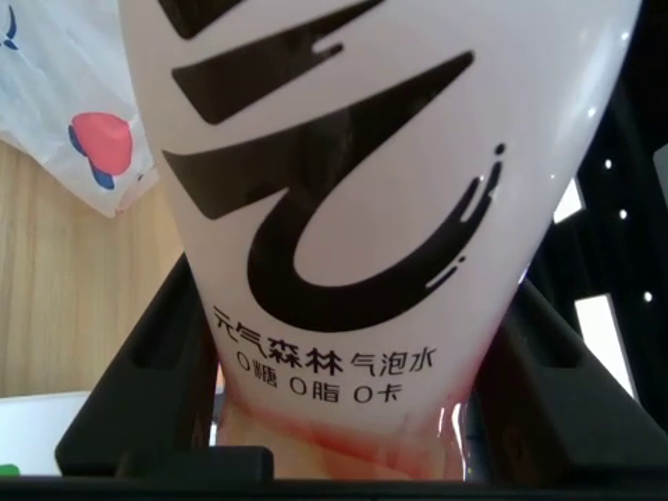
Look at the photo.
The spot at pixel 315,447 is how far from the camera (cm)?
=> ~9.1 cm.
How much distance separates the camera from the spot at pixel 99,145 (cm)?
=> ~18.2 cm.
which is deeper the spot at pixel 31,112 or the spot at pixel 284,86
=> The spot at pixel 31,112.
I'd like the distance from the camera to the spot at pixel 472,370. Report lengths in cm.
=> ~9.0 cm.
